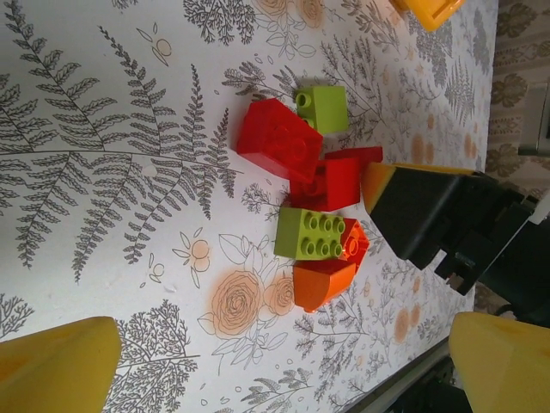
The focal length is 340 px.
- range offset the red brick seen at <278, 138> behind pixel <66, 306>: 49mm
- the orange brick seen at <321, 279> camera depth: 217mm
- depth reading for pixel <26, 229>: 121mm
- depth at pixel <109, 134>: 140mm
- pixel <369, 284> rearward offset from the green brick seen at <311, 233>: 103mm
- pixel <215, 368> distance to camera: 189mm
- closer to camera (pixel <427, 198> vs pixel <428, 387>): pixel <427, 198>
